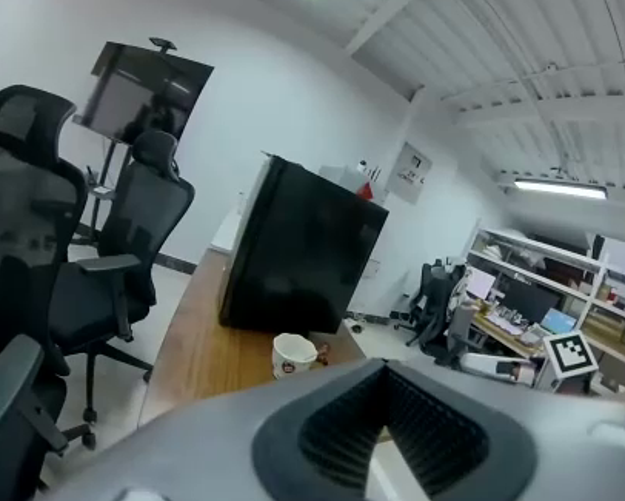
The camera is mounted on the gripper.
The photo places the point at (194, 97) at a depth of 145cm.
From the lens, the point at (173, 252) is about 221cm away.
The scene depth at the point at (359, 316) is 270cm.
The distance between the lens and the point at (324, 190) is 62cm.
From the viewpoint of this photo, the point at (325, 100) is 214cm away.
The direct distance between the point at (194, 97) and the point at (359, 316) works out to 262cm.
